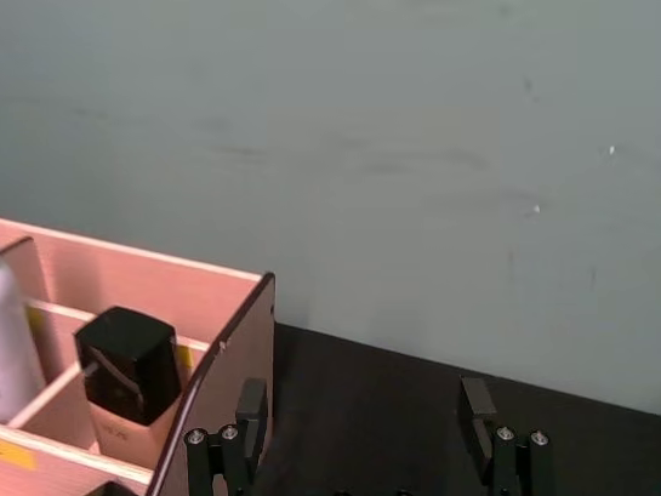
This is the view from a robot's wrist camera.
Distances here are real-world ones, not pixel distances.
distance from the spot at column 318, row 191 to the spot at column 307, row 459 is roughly 20.4 cm
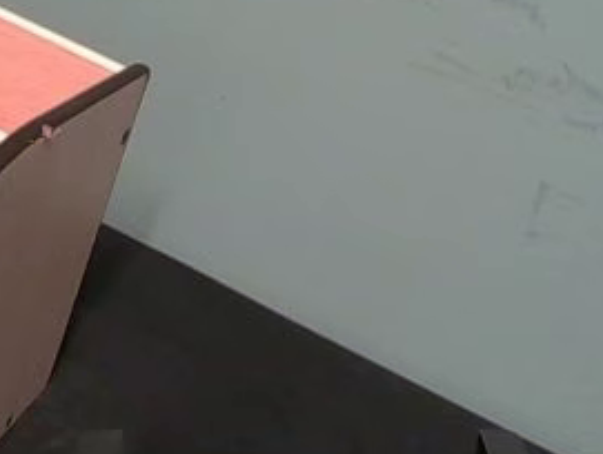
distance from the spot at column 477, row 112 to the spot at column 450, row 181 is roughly 3.5 cm
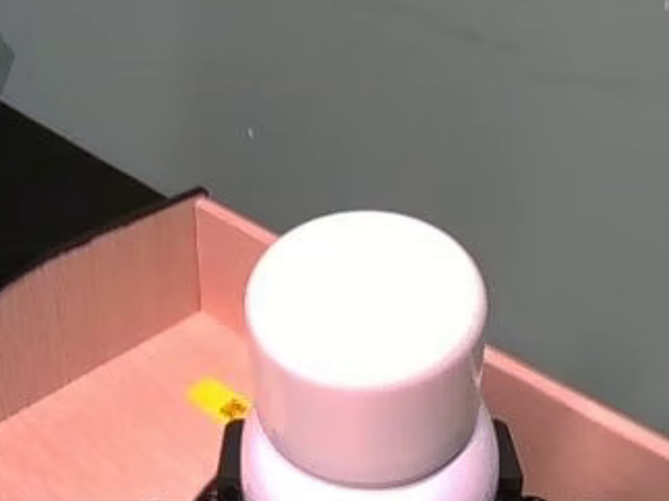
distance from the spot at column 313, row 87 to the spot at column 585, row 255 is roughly 17.5 cm
